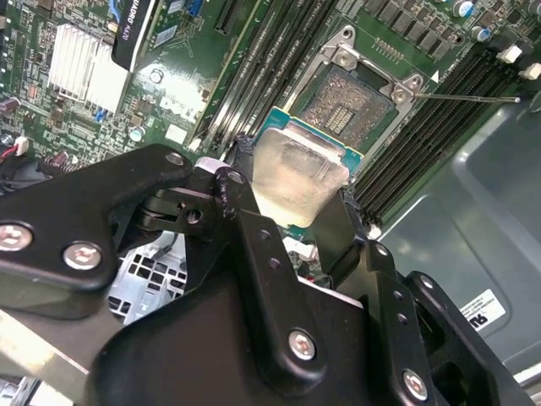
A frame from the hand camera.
Depth of the spot at pixel <62, 178> from the viewer? Measure in centimetres.
=> 7.4 cm
How far does the camera sit from the spot at pixel <373, 391>? Measure in centimetres.
=> 6.7 cm
Which is more close to camera, the spot at pixel <239, 341> or the spot at pixel <423, 40>?
=> the spot at pixel <239, 341>
